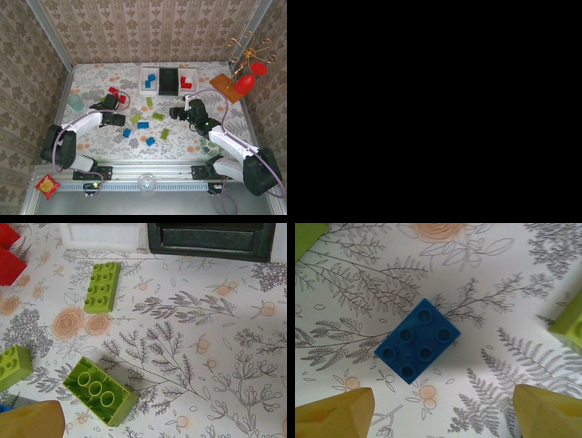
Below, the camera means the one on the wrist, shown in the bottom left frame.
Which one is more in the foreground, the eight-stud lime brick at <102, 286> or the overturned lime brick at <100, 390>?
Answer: the overturned lime brick
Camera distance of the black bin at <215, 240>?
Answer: 23.7 cm
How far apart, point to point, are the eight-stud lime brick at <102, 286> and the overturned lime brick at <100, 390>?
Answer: 11.9 cm
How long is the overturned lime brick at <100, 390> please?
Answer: 6.7 cm
